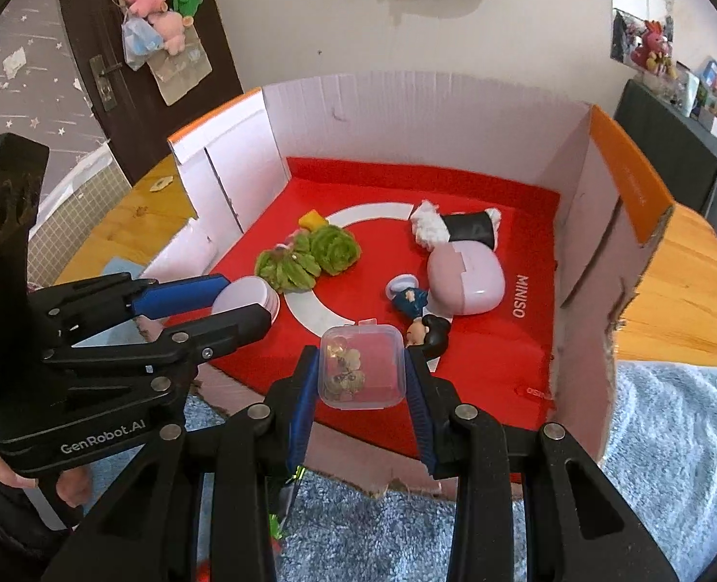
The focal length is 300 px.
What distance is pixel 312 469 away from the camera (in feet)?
0.287

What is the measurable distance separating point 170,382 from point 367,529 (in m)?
0.111

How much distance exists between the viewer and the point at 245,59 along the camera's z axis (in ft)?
3.666

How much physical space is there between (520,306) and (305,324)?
134 mm

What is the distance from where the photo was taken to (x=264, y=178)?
0.859 ft

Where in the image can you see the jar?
(249,299)

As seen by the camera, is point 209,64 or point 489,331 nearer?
point 489,331

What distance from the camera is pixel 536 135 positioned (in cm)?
16.2

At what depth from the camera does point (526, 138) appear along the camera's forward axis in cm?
16.8

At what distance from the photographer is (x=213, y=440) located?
6.9 centimetres

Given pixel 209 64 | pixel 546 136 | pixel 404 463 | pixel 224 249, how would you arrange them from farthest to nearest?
pixel 209 64
pixel 224 249
pixel 546 136
pixel 404 463

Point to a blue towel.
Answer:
(677,430)

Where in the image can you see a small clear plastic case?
(362,367)

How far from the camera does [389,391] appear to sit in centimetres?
10.4

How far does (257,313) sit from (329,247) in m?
0.077

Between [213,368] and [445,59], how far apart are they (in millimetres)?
1243

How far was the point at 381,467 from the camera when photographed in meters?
0.096

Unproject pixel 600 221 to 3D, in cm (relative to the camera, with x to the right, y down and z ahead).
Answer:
(13.2, -3.6, 12.0)

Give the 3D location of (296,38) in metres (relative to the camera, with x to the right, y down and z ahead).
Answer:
(-0.283, -1.131, 0.970)

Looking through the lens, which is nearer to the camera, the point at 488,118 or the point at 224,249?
the point at 488,118
